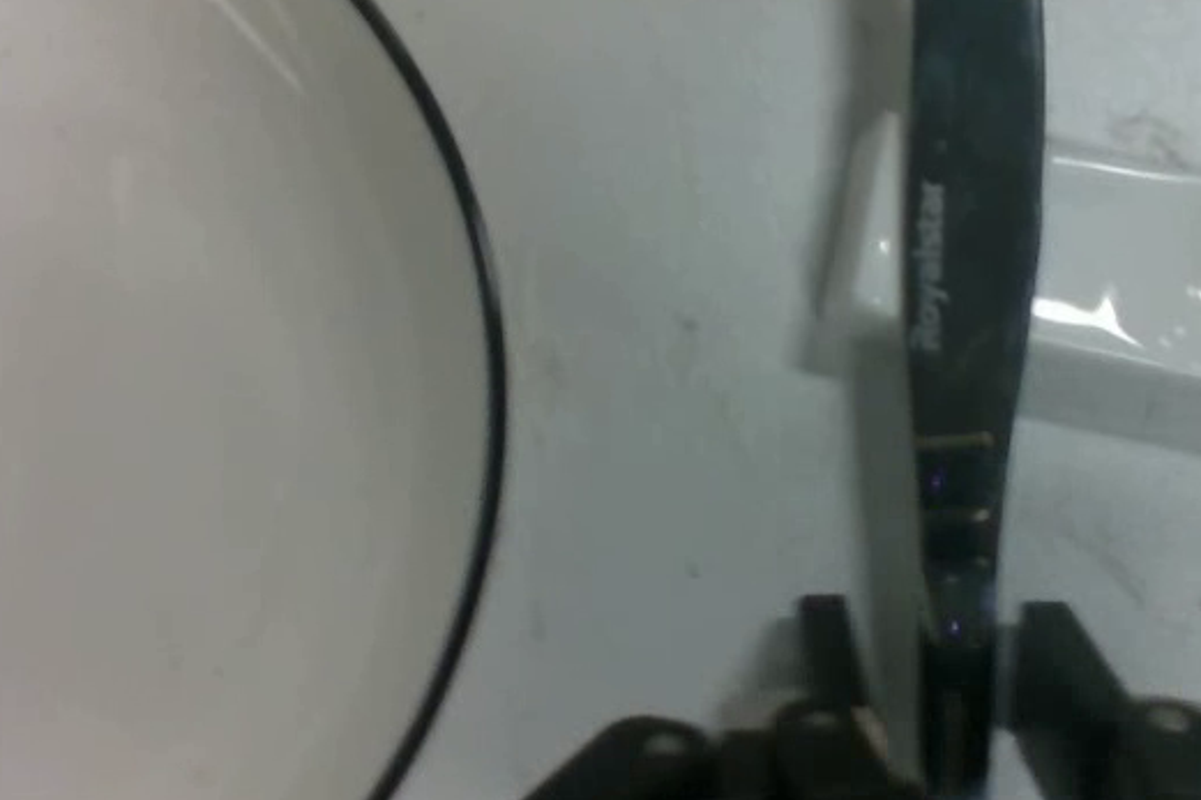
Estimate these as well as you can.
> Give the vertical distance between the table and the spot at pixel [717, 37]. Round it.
0cm
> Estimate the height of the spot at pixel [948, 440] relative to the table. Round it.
2cm
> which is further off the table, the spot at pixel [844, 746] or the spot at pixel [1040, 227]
the spot at pixel [844, 746]
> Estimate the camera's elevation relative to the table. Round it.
20cm
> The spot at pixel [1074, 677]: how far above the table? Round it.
5cm
